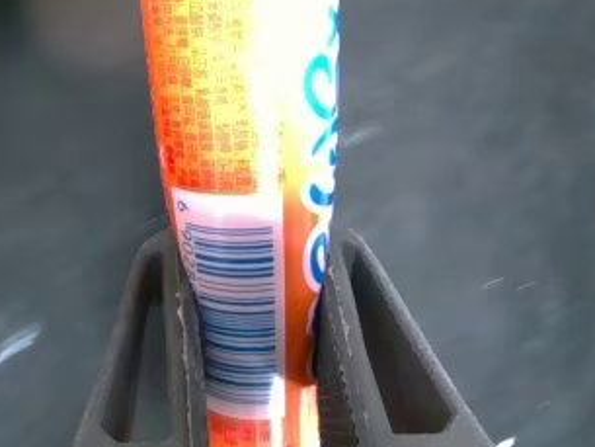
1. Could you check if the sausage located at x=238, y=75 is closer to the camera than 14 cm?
Yes.
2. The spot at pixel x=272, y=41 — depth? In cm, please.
Approx. 8.2 cm.
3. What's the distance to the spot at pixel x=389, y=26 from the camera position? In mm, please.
Approx. 255 mm.
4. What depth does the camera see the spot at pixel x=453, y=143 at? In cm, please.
Approx. 28.0 cm.
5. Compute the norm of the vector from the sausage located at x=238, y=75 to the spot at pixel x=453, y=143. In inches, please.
Approx. 8.3 in.
